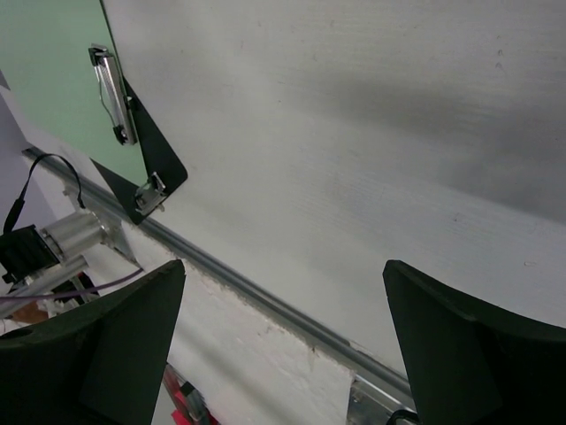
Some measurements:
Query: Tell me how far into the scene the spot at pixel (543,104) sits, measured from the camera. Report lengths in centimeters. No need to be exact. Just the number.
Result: 13
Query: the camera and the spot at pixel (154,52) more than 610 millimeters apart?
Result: no
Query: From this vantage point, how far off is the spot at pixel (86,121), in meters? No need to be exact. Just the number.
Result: 0.42
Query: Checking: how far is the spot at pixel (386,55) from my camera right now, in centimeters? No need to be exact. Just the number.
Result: 16
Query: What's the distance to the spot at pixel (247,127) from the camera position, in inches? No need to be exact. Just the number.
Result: 10
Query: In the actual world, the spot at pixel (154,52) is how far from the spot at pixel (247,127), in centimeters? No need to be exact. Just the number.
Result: 10
